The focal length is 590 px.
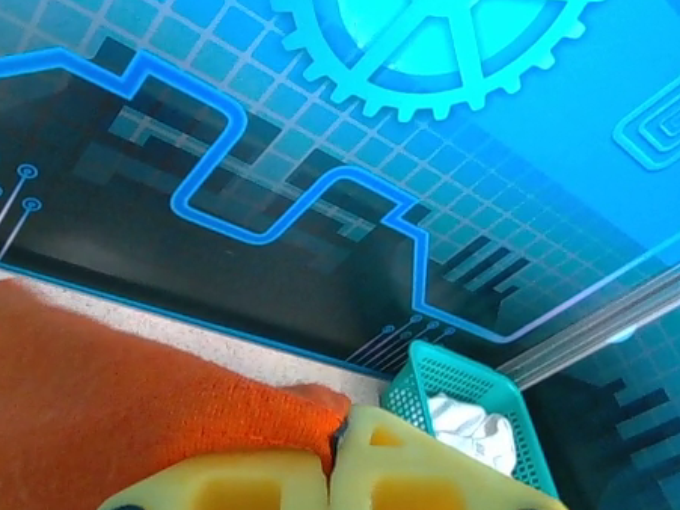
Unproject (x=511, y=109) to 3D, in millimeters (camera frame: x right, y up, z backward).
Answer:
(170, 144, -579)

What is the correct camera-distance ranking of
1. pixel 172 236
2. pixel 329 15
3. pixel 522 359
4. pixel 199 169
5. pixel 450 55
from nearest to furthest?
pixel 329 15
pixel 450 55
pixel 199 169
pixel 172 236
pixel 522 359

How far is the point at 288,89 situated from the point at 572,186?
1.188ft

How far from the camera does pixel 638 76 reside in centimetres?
57.2

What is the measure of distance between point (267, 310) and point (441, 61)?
1.294ft

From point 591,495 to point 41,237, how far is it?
808 millimetres

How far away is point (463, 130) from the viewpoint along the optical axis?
23.20 inches

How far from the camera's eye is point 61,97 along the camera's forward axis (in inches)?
18.87

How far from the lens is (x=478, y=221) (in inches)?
27.70

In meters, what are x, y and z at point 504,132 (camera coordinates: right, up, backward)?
(0.168, 0.126, -0.601)

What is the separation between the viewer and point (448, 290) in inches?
31.78

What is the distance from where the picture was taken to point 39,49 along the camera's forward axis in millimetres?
444

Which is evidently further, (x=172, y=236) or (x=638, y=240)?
(x=638, y=240)

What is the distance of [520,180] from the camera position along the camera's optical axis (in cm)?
66.2

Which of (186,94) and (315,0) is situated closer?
(315,0)

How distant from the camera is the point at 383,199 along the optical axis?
647 millimetres

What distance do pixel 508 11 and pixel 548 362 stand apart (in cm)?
63.4

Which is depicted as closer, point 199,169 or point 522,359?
point 199,169

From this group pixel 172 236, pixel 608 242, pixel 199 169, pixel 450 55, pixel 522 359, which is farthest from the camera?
pixel 522 359

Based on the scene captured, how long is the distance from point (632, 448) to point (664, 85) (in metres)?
0.518

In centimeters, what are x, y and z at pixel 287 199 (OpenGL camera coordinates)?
(-5.6, 5.9, -62.1)

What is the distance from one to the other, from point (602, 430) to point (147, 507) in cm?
94.4

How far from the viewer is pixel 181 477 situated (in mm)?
69
